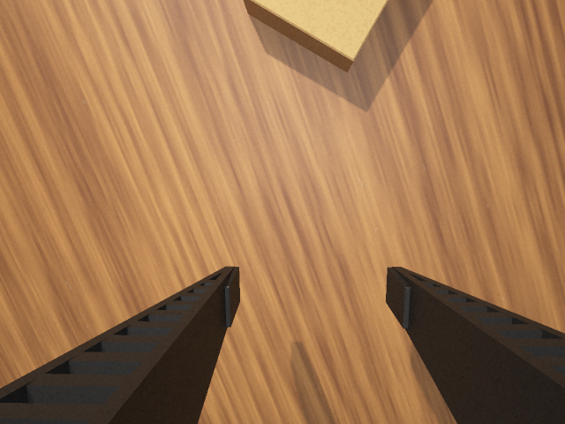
Operator: Left/right offset of the point at (422, 159) with respect to the end effector? A rough figure will do.
Robot: 7 centimetres to the right to line up with the point at (422, 159).
Operator: Q: lateral offset of the point at (559, 150) from the end effector's fingertips. A rough figure will do.
Robot: From here, 15 centimetres to the right.
Operator: which direction should the robot hand go, and how much, to face the point at (296, 20) straight on
A rough figure will do.
Robot: Go 1 centimetre to the left and 13 centimetres up.
Operator: The point at (559, 150) — depth? A rough figure will do.
Robot: 20 centimetres, roughly.
Operator: Does the TCP fall short of the point at (422, 159) after 4 centimetres along its heading?
Robot: yes
